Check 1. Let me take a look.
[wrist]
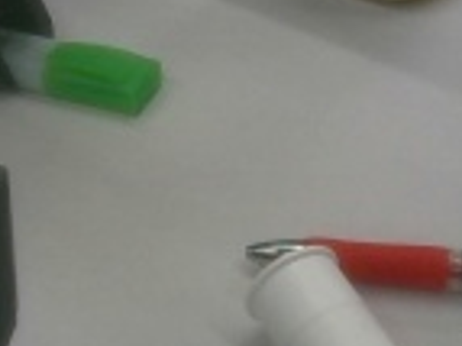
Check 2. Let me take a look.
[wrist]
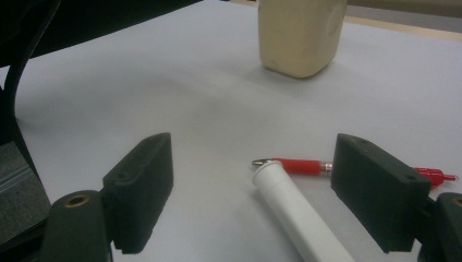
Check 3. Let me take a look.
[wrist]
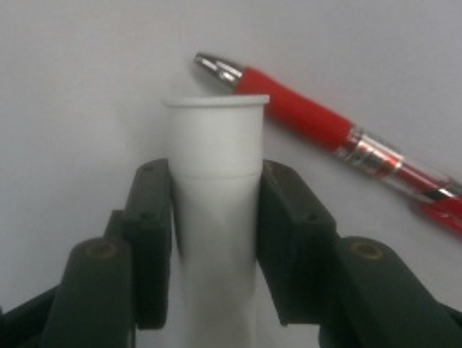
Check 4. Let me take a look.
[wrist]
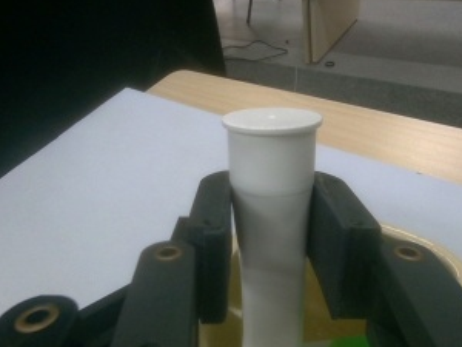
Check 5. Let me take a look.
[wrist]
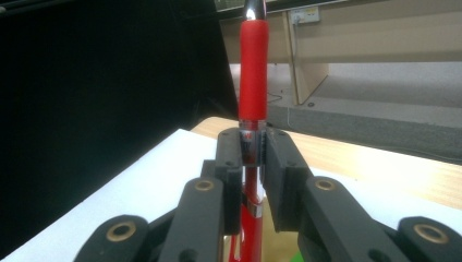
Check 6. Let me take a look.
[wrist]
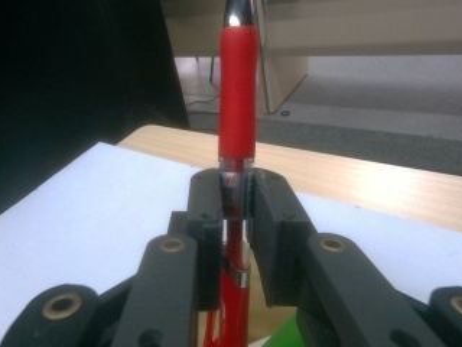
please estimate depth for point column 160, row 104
44.6 in, roughly.
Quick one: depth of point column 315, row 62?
Looks like 93.9 in.
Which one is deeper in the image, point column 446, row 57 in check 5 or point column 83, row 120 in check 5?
Point column 446, row 57 in check 5 is further away.
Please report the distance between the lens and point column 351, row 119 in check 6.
Maybe 67.5 in.
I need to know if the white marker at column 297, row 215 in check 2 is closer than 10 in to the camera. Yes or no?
Yes
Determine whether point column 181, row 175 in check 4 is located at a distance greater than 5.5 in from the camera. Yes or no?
Yes
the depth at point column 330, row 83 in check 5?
The camera is 81.8 in from point column 330, row 83 in check 5.
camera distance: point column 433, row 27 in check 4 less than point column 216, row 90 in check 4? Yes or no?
No
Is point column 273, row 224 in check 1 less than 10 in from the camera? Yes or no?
Yes
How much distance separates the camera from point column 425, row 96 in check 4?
It's roughly 56.3 in from the lens.
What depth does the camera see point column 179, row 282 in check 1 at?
About 8.0 in.
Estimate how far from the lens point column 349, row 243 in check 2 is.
6.0 in.
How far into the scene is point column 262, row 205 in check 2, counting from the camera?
That's 7.0 in.
